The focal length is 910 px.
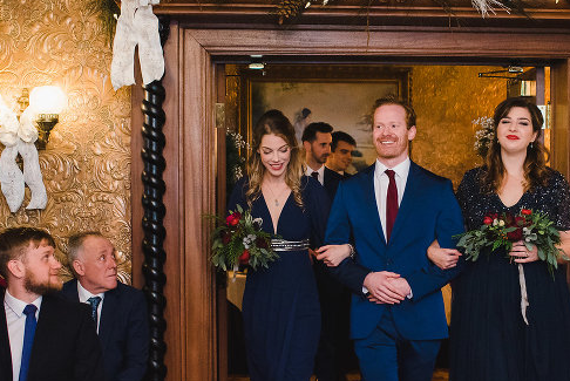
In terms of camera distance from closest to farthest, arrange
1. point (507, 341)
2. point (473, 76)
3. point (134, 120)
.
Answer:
point (507, 341) < point (134, 120) < point (473, 76)

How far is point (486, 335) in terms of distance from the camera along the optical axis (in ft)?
12.2

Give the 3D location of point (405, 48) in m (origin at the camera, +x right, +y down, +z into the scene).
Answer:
(0.58, -0.69, 4.41)

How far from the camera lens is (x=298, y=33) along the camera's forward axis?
4435 millimetres

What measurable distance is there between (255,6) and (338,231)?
1.11 meters

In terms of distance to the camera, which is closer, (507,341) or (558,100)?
(507,341)

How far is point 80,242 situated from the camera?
13.1 feet

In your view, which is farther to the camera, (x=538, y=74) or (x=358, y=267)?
(x=538, y=74)

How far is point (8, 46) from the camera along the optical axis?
4662mm

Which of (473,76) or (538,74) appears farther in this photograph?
(473,76)

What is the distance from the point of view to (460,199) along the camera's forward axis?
4030 mm

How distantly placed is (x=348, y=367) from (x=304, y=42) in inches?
170

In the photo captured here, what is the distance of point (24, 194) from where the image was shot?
4597 millimetres

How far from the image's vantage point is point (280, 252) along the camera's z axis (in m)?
4.14

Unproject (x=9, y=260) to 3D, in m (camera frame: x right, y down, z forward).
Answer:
(-1.00, 0.26, 3.46)

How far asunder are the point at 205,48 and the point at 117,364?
5.03 feet

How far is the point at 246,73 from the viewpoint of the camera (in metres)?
8.73

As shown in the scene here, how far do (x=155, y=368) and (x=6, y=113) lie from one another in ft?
4.68

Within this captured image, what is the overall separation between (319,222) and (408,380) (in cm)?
85

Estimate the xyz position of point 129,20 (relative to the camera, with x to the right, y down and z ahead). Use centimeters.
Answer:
(-70, -77, 432)

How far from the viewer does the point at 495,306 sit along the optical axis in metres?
3.74

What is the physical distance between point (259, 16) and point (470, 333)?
1.78 meters

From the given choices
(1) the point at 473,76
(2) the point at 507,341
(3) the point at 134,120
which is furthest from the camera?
(1) the point at 473,76
